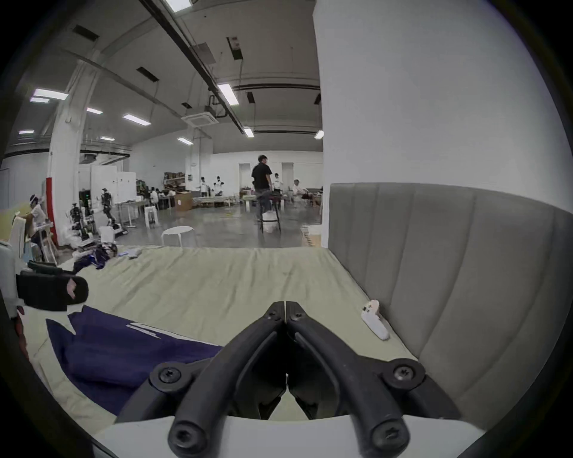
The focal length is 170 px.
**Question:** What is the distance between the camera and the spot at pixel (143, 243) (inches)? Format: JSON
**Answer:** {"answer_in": 93.6}

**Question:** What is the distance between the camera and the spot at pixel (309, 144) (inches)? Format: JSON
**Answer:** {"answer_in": 298.3}

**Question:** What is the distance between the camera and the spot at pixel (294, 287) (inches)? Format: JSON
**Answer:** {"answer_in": 23.5}

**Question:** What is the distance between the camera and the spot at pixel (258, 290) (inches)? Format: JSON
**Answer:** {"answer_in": 22.5}

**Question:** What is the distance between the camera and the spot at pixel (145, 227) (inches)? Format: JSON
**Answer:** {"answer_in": 137.1}

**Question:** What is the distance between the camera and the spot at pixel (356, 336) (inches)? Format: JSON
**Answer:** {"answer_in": 14.2}

